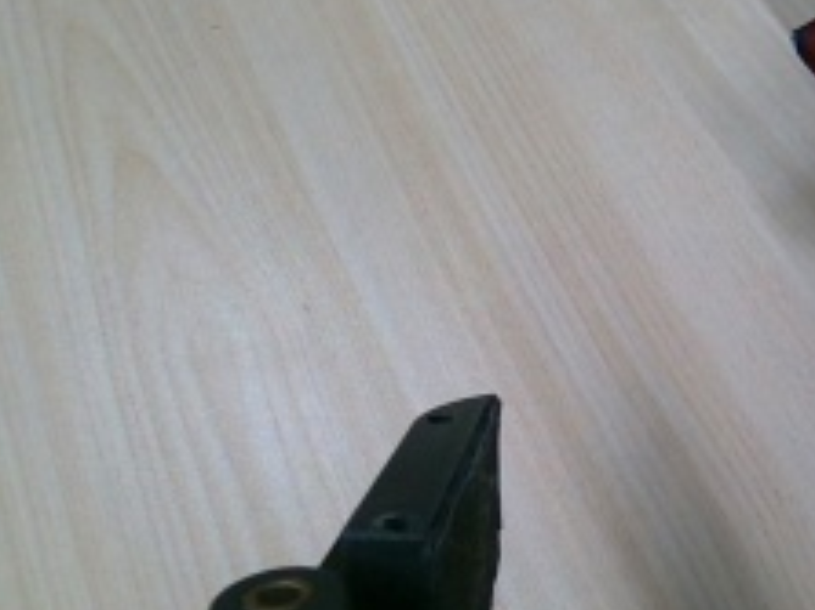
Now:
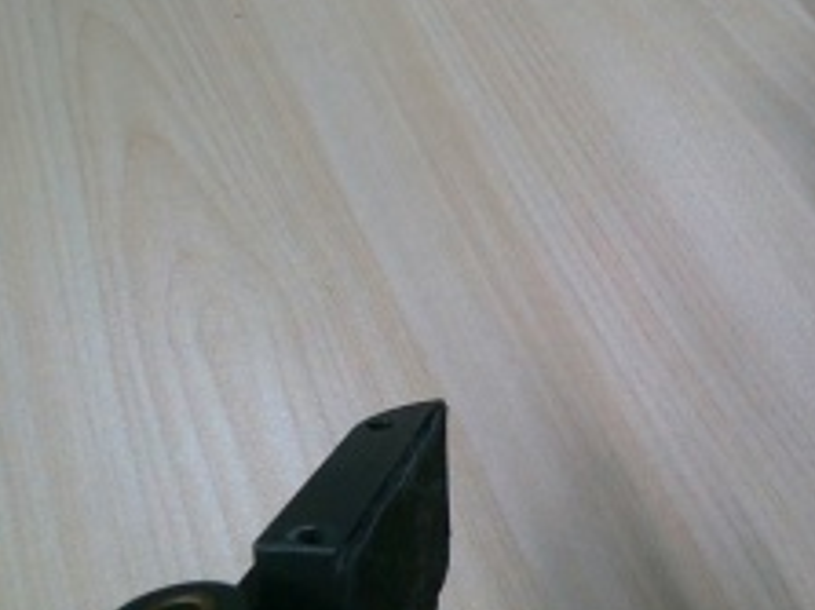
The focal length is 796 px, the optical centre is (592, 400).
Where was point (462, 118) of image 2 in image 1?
[430, 136]
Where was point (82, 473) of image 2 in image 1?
[92, 487]
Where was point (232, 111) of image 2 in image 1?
[212, 130]
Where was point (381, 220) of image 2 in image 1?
[355, 242]
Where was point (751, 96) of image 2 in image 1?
[711, 109]
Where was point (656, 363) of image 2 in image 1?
[612, 384]
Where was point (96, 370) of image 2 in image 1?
[100, 390]
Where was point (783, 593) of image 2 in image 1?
[724, 604]
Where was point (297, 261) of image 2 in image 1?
[278, 283]
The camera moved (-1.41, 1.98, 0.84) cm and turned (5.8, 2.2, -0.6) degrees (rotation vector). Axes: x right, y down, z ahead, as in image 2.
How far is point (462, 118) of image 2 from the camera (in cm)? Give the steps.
Same point in image 1: (430, 136)
Lens distortion: small
Without the rotation = (430, 136) rotated by (-5.8, -2.2, 0.6) degrees = (405, 219)
Shift in y = 219 - 118 = 101 px
Pixels from centre = 219 - 400 = -181 px
Depth = (focal length × move down - pixels from centre × move ahead) / shift = (796 × 1.98 - (-181) × 0.84) / 101 = (1576.08 - (-152.04)) / 101 = 1728.12 / 101 = 17.1 cm
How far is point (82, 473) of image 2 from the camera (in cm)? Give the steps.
Same point in image 1: (92, 487)
Lens distortion: small
Without the rotation = (92, 487) rotated by (-5.8, -2.2, 0.6) degrees = (38, 567)
Shift in y = 567 - 473 = 94 px
Pixels from centre = 567 - 400 = 167 px
Depth = (focal length × move down - pixels from centre × move ahead) / shift = (796 × 1.98 - 167 × 0.84) / 94 = (1576.08 - 140.28) / 94 = 1435.8 / 94 = 15.3 cm
